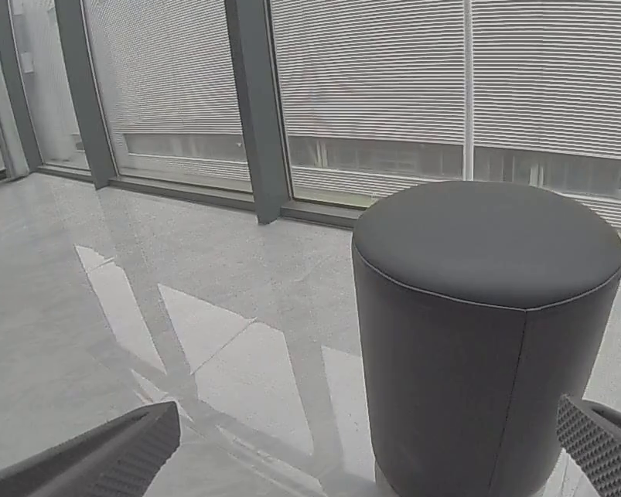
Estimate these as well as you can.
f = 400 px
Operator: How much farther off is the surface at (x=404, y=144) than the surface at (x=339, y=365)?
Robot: 0.38 m
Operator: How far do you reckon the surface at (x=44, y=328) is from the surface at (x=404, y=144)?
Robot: 1.33 m
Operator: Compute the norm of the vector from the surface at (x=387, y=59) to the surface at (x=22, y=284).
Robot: 1.62 m
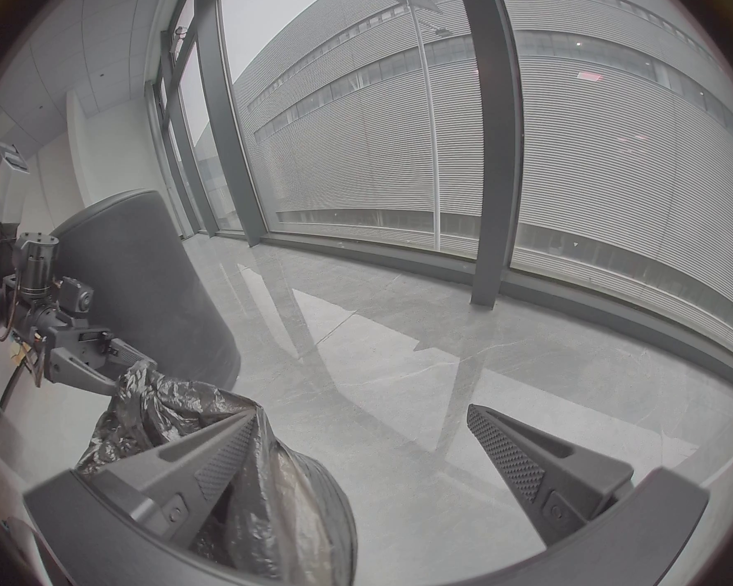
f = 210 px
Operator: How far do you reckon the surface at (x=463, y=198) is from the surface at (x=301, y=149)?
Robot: 0.73 m
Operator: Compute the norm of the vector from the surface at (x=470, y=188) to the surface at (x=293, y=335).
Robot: 0.64 m
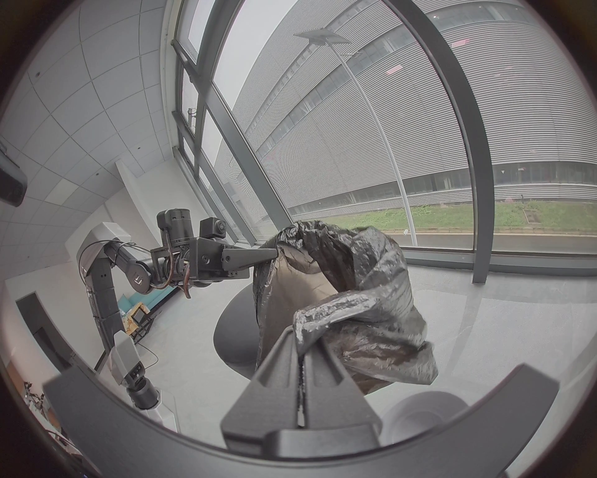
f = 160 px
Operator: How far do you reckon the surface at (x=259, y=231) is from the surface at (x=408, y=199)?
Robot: 2.11 m
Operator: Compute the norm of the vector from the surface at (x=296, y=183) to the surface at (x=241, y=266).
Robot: 1.10 m
